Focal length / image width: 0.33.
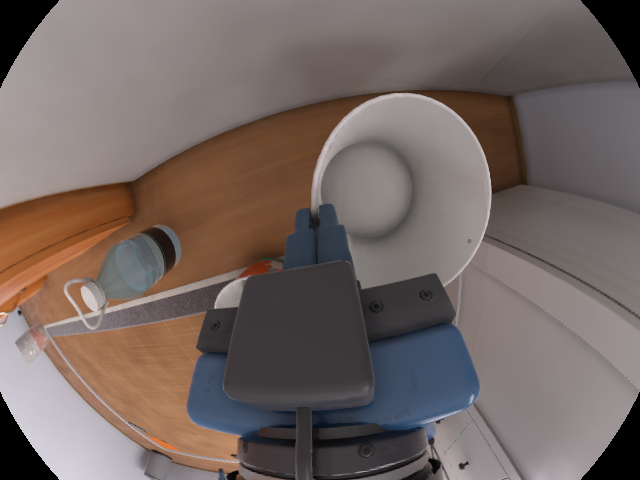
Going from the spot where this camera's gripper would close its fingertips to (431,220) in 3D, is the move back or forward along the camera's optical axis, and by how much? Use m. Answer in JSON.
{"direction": "forward", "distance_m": 0.086}

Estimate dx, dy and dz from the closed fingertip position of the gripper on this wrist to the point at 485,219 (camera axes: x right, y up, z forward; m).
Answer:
(0.169, 0.007, 0.012)

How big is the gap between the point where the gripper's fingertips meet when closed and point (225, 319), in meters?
0.10

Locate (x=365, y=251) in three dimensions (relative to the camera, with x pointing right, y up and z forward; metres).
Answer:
(0.055, -0.014, 0.256)

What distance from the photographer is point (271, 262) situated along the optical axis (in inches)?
15.87

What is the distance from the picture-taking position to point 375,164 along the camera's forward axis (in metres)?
0.27

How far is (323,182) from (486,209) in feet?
0.64

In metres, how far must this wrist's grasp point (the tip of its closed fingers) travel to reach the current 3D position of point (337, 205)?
0.13

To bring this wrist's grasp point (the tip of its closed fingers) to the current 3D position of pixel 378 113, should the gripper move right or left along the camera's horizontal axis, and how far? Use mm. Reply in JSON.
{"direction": "right", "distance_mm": 52}

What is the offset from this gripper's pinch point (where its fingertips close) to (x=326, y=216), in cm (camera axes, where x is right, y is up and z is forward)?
(0.5, 0.1, -2.4)

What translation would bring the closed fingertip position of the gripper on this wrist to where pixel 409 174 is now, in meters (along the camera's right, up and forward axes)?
(0.129, 0.080, 0.119)

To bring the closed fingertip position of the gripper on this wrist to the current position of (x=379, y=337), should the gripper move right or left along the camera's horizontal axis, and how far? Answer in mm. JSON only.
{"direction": "right", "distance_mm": 20}

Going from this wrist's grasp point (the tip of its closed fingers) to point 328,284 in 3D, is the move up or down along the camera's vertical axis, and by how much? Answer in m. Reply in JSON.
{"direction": "down", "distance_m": 0.024}

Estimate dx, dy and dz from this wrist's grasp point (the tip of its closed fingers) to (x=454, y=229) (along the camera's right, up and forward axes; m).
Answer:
(0.153, -0.002, 0.050)

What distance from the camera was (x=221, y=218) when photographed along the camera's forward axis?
41.2cm

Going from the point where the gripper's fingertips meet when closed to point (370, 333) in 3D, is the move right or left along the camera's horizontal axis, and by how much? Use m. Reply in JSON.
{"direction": "right", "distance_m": 0.017}

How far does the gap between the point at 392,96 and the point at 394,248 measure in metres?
0.18

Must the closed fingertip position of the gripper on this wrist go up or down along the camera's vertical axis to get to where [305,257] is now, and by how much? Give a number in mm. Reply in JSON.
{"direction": "down", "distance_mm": 22}

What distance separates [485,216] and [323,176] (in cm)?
19.6

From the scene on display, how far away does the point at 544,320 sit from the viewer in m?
0.16
